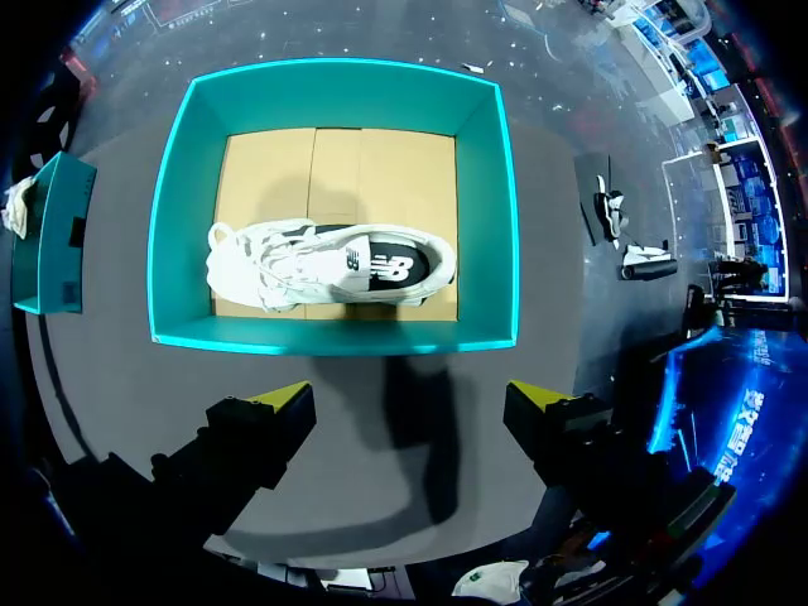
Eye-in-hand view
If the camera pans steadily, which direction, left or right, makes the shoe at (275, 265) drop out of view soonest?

right

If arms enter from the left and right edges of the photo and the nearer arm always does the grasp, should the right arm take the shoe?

no

